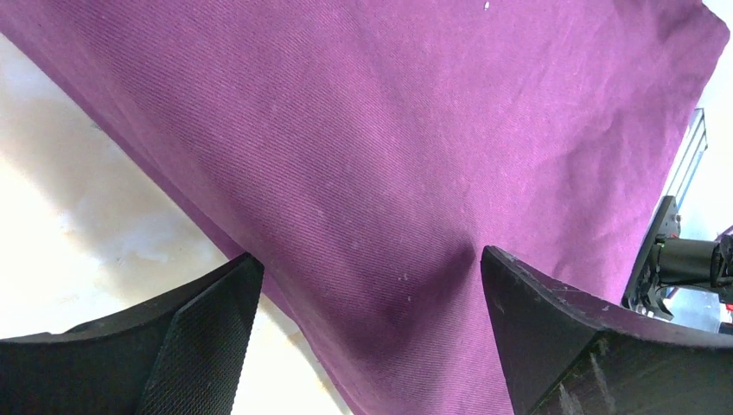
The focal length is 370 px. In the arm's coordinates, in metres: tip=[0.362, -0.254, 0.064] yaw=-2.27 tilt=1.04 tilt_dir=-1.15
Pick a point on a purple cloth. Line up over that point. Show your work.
Purple cloth: at (372, 137)
Spot straight below the gripper: (372, 256)
Error right in the image ~ -0.016 m
Error up in the image ~ 0.041 m
Image right, in the arm's axes = (cos(yaw), sin(yaw)) = (cos(-2.27), sin(-2.27)) = (-0.644, -0.765)
Image up, in the arm's axes = (-sin(yaw), cos(yaw)) = (0.765, -0.644)
Move = error right * image right + error up * image up = -0.016 * (-0.644, -0.765) + 0.041 * (0.765, -0.644) = (0.042, -0.014) m
Goal = tip + move = (0.362, -0.254) + (0.042, -0.014) = (0.404, -0.268) m
Length of the move = sqrt(0.042**2 + (-0.014)**2) = 0.044 m
Lined up already (within 0.02 m)? 0.044 >= 0.02, so no
